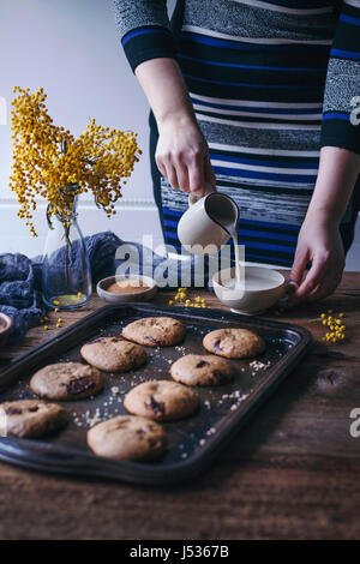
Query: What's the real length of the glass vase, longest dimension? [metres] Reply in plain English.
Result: It comes to about 0.17 metres.
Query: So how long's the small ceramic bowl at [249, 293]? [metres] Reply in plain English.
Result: Estimated 0.10 metres.
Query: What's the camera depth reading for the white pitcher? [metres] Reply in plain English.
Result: Roughly 1.21 metres.
